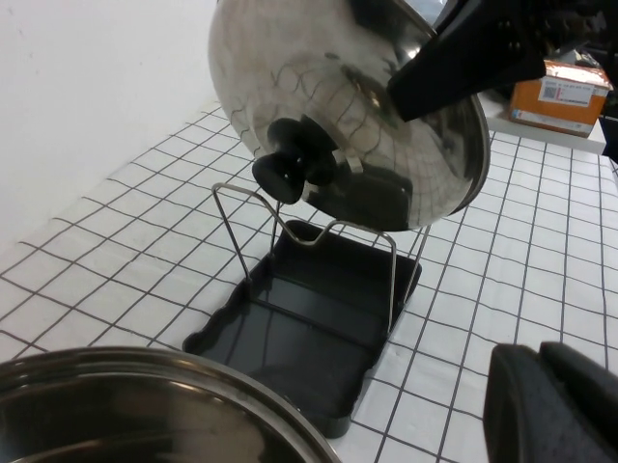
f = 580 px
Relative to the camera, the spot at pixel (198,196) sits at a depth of 0.663 m.
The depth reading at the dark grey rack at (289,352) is 0.472 m.
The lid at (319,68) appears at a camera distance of 0.305 m.
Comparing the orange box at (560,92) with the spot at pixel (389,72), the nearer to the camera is the spot at pixel (389,72).
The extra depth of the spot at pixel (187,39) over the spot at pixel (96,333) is 0.255 m.
